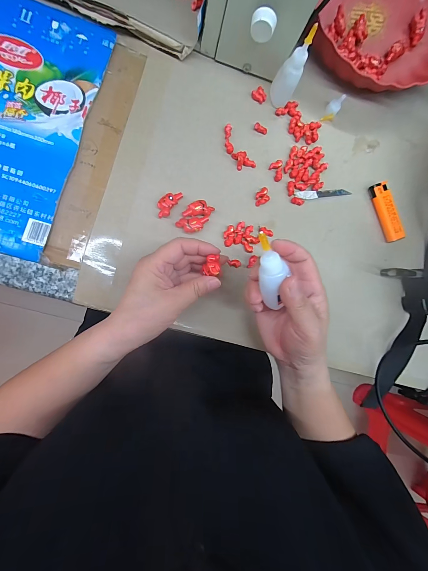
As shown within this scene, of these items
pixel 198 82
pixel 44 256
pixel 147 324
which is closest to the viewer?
pixel 147 324

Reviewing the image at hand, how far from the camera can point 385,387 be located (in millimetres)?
372

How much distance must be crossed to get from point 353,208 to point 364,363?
0.682 ft

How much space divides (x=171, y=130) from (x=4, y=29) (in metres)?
0.21

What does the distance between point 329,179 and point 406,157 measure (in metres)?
0.12

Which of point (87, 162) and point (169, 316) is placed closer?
point (169, 316)

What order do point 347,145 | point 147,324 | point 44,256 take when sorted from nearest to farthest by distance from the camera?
point 147,324 → point 44,256 → point 347,145

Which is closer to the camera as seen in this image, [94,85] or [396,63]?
[94,85]

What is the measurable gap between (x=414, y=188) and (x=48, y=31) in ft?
1.69

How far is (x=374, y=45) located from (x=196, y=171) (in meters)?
0.33

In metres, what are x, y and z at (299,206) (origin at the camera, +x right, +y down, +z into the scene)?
(0.111, -0.105, 0.345)

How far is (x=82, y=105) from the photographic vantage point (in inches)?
11.56

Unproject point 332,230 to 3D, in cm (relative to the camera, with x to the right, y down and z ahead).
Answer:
(15.7, -7.5, 35.3)

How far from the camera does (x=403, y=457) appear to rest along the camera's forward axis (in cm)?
124.2

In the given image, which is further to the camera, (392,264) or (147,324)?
(392,264)

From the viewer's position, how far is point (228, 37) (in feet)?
0.98

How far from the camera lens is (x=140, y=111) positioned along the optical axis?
0.31 metres

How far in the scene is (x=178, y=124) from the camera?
1.039 feet

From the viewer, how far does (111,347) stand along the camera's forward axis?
247mm

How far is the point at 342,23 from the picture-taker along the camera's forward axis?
13.67 inches

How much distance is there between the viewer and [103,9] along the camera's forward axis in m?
0.29

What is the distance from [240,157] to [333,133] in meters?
0.15

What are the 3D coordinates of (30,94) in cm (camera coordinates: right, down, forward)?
(-20.9, -21.8, 28.4)
